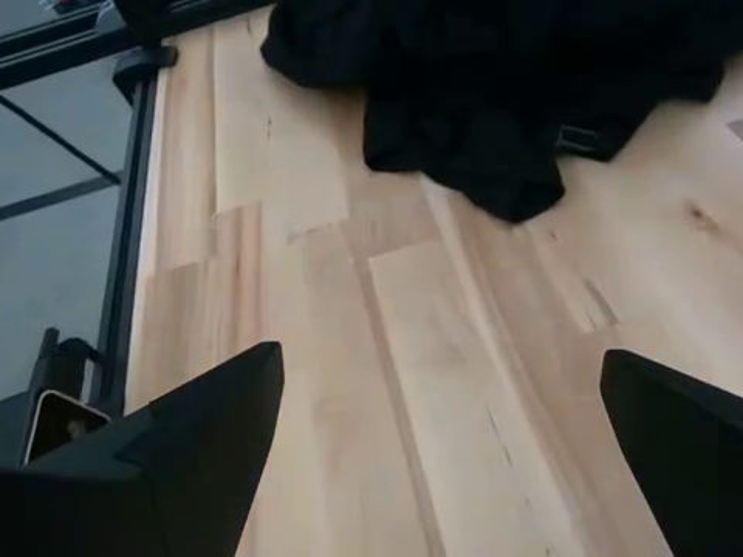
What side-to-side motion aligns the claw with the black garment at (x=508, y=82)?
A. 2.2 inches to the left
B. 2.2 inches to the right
B. 2.2 inches to the right
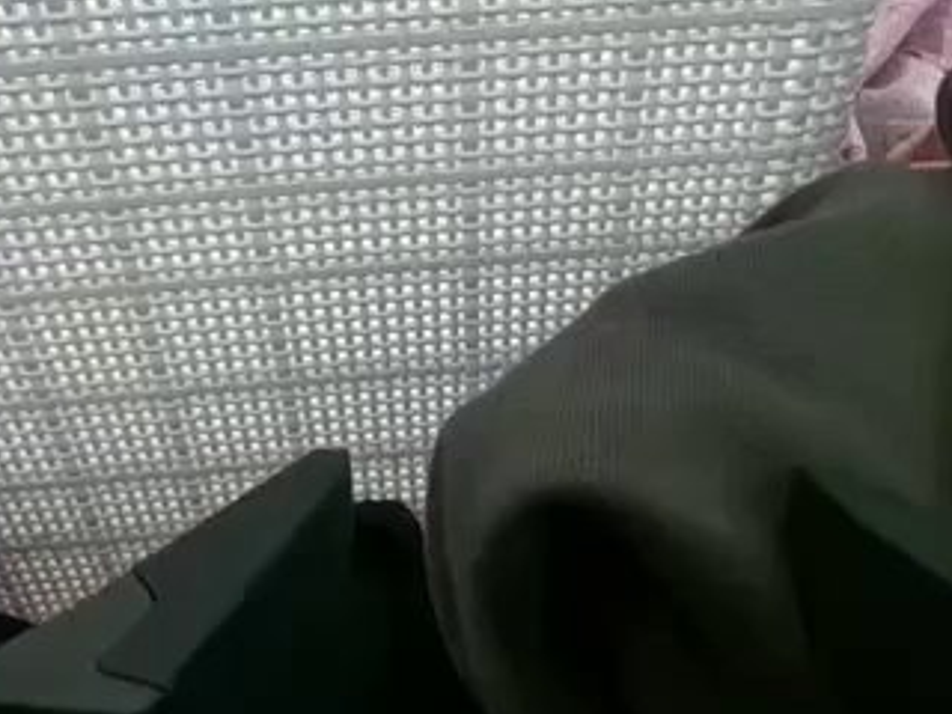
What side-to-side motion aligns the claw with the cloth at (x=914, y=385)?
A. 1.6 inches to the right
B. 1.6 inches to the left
A. 1.6 inches to the right
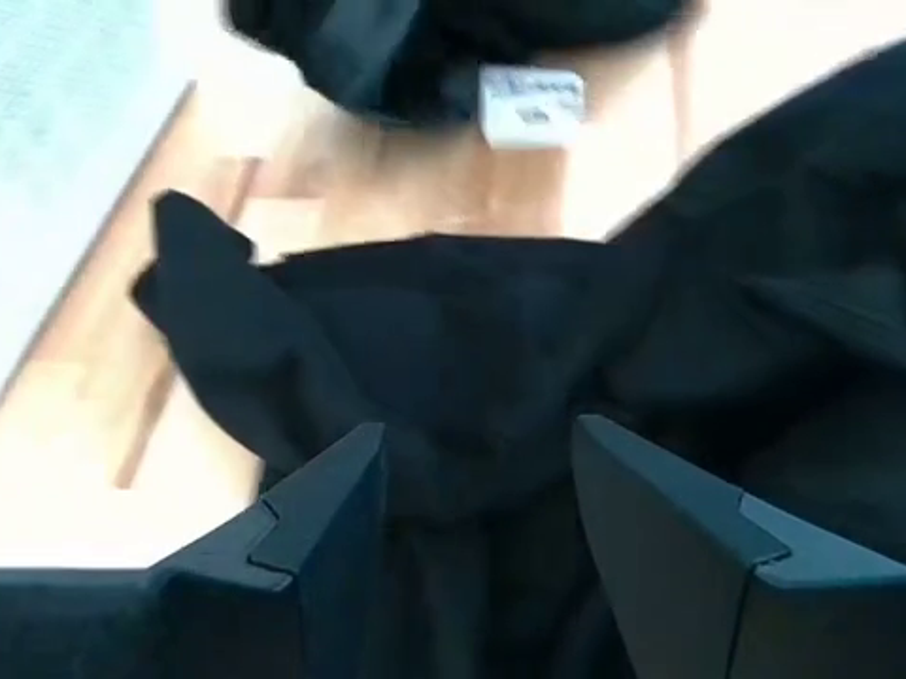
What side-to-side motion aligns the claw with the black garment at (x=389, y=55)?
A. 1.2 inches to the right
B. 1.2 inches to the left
B. 1.2 inches to the left
